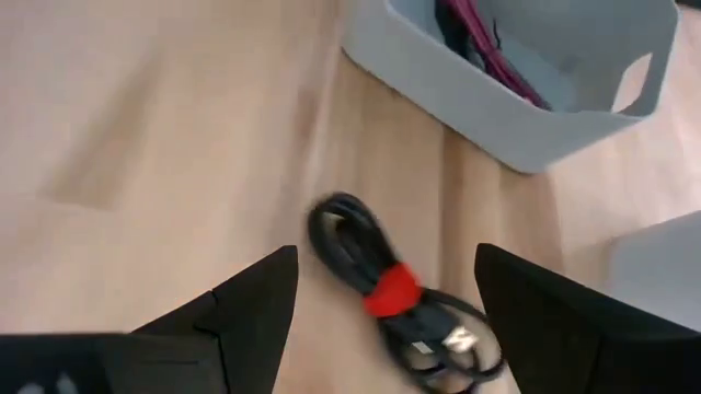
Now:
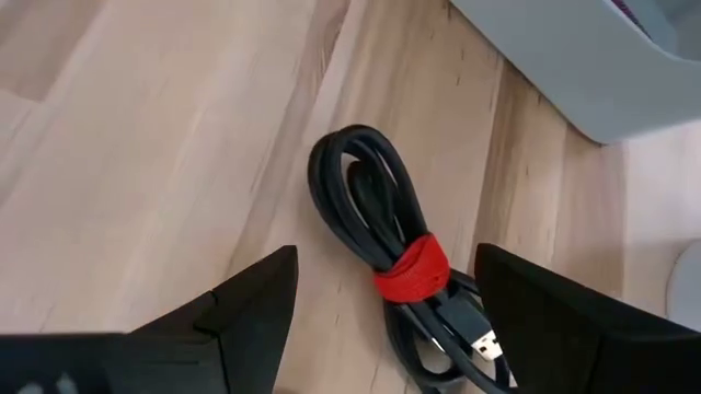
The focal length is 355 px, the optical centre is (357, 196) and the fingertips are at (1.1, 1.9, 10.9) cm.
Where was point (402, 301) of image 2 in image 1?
[385, 315]
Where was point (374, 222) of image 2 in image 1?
[358, 260]
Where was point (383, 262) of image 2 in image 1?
[369, 288]
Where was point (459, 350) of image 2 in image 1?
[436, 347]
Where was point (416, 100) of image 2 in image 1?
[380, 164]
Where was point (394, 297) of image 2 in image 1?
[379, 313]
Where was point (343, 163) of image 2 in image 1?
[331, 221]
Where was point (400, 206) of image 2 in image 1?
[376, 246]
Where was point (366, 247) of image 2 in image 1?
[354, 279]
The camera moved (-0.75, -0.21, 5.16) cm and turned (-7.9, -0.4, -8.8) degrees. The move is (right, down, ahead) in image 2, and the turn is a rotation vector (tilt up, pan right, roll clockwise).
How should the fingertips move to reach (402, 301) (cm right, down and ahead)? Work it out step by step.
In image 1: (385, 315)
Lens distortion: small
With the camera's turn undone = (385, 315) rotated by (7.9, 0.4, 8.8) degrees = (372, 266)
Disparity in y = 266 − 301 = -35 px
Pixels from centre = 266 − 196 = 70 px
Depth = (focal length × move down − pixels from centre × move ahead) ÷ disparity = (355 × (-0.21) − 70 × 5.16) ÷ (-35) = (-74.55 − 361.2) ÷ (-35) = -435.75 ÷ (-35) = 12.4 cm
Right of the camera = (x − centre x) × depth ÷ focal length = (402 − 357) × 12.4 ÷ 355 = 1.6 cm
Down from the camera = (y − centre y) × depth ÷ focal length = (301 − 196) × 12.4 ÷ 355 = 3.7 cm
Offset = (right, down, depth) − fingertips = (1.6, 3.7, 12.4) − (1.1, 1.9, 10.9) = (0.5, 1.8, 1.5) cm
Would closing now pinch that exact spot? no
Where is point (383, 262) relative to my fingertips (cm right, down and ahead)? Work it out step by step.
In image 1: (369, 288)
Lens distortion: small, but the point shifts too little to triangulate reliably
Estimated depth ≈ 12.5 cm
Right of the camera = (x − centre x) × depth ÷ focal length = (383 − 357) × 12.5 ÷ 355 = 0.9 cm
Down from the camera = (y − centre y) × depth ÷ focal length = (262 − 196) × 12.5 ÷ 355 = 2.3 cm
Offset = (right, down, depth) − fingertips = (0.9, 2.3, 12.5) − (1.1, 1.9, 10.9) = (-0.2, 0.4, 1.6) cm
Would closing now pinch that exact spot? maybe
